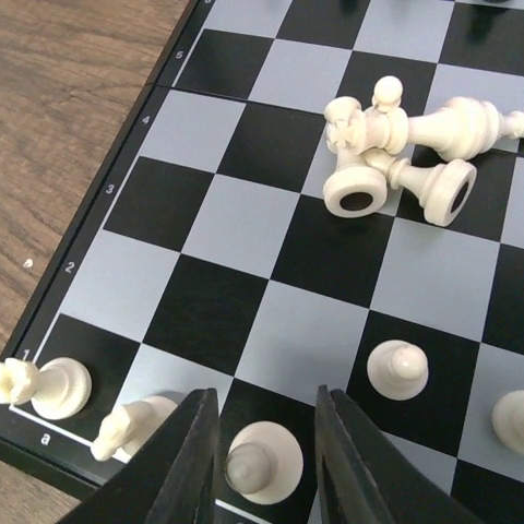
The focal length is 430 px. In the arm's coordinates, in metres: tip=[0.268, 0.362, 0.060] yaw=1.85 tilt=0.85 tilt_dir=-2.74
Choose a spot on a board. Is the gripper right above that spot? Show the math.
Board: pixel (203, 270)
Going straight down, the gripper lands at: (276, 420)
Gap right in the picture ≈ -0.024 m
Gap up in the picture ≈ 0.046 m
Picture right, in the arm's axes = (cos(yaw), sin(yaw)) = (cos(1.85), sin(1.85)) = (-0.276, 0.961)
Picture up, in the arm's axes = (-sin(yaw), cos(yaw)) = (-0.961, -0.276)
Move = gap right * picture right + gap up * picture up = -0.024 * (-0.276, 0.961) + 0.046 * (-0.961, -0.276) = (-0.038, -0.036) m
Target = tip + move = (0.268, 0.362) + (-0.038, -0.036) = (0.230, 0.326) m
Length of the move = sqrt((-0.038)^2 + (-0.036)^2) = 0.052 m
Lined up (within 0.02 m)? 0.052 >= 0.02, so no
